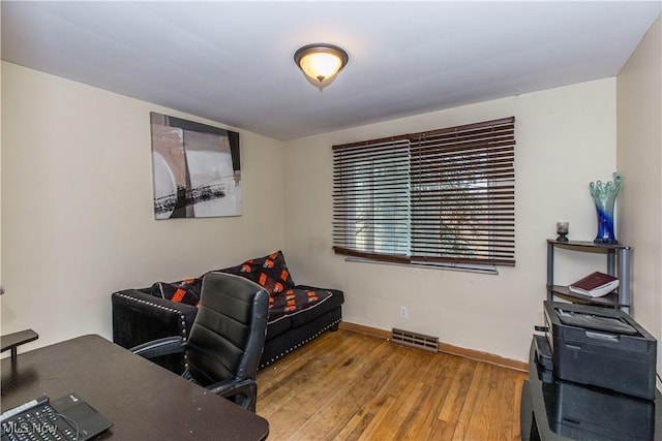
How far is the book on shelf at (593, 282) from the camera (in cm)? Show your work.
Edges: (568, 287), (619, 281)
Physical size ~ 34.3 cm
Size in pixels = sqrt((619 - 568)**2 + (287 - 281)**2) = 51 px
Focal length ~ 320 px
Distance = focal length * physical size / size in pixels = 320 * 34.3 / 51 = 215.2 cm
